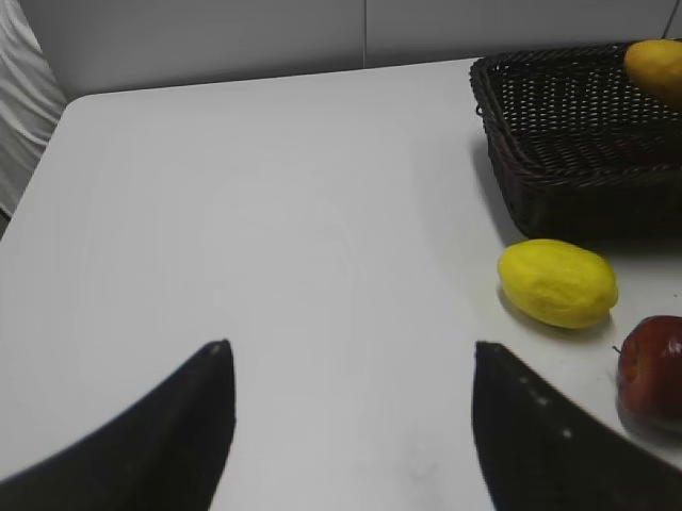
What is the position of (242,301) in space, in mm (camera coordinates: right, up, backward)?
(-78, -51, -417)

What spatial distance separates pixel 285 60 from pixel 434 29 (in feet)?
0.617

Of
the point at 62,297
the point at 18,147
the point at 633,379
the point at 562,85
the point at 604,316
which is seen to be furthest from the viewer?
the point at 18,147

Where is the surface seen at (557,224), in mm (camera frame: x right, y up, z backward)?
(164, 11, -399)

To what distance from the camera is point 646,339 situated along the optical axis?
0.990ft

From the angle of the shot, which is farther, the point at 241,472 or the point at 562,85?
the point at 562,85

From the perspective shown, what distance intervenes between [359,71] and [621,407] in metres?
0.476

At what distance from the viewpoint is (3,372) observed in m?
0.393

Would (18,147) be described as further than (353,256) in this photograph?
Yes

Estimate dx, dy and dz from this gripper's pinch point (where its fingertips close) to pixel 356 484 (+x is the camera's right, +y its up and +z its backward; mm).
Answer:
(6, -113, -196)

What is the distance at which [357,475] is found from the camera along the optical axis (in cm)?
32.0

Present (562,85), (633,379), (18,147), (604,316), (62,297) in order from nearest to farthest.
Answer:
(633,379) → (604,316) → (62,297) → (562,85) → (18,147)

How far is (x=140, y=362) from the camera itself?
38.6 centimetres

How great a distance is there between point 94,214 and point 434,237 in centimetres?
32.0

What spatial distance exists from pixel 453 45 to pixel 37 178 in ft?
1.653

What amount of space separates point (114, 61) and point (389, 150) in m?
0.368

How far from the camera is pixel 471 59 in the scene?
0.663 metres

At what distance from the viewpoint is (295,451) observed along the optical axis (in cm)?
33.2

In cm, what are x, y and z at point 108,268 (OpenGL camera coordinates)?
(-19.9, -2.6, -45.2)

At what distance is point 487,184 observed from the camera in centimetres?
49.1

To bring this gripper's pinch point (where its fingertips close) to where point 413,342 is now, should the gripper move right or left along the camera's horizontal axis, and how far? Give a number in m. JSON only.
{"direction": "right", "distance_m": 0.050}

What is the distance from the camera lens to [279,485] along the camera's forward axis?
319 mm

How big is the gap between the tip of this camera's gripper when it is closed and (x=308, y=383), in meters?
0.252

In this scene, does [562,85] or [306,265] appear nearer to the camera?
[306,265]

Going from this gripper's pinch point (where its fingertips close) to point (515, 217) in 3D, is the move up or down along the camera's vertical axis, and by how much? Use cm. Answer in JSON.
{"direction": "up", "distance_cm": 5.2}

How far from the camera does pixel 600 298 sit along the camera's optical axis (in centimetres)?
34.1

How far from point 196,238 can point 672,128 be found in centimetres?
47.3
